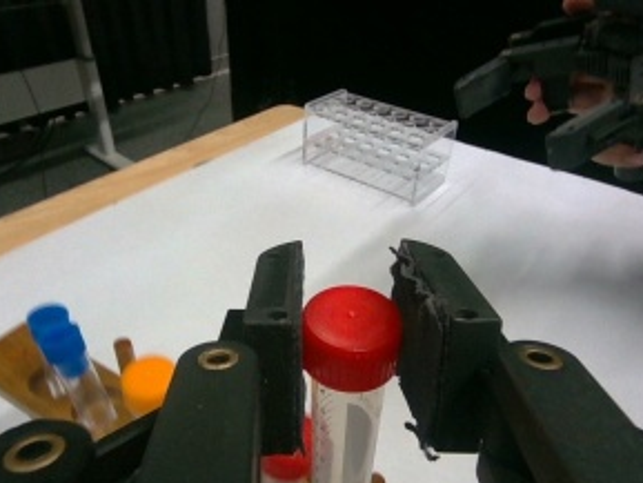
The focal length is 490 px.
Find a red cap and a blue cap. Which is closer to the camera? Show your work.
Red cap: at (352, 328), depth ≈ 8.8 cm
Blue cap: at (61, 339), depth ≈ 19.5 cm
Compare the depths: 8.8 < 19.5
Answer: red cap
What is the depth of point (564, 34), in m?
0.316
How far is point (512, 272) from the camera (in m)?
0.438
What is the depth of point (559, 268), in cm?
44.4
